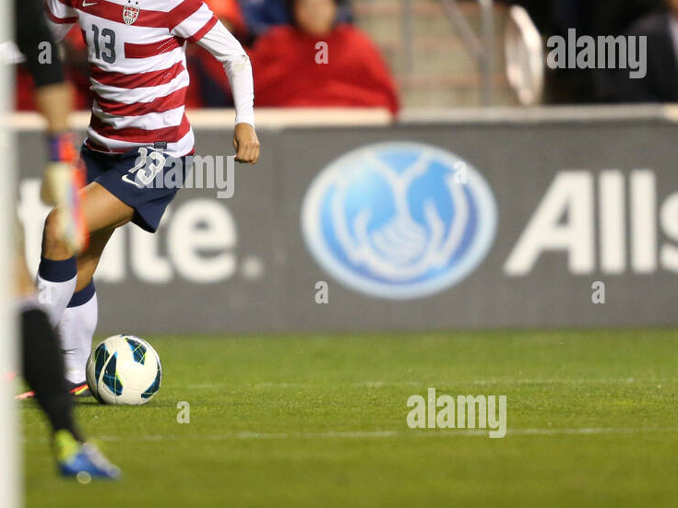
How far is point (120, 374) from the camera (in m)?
7.83
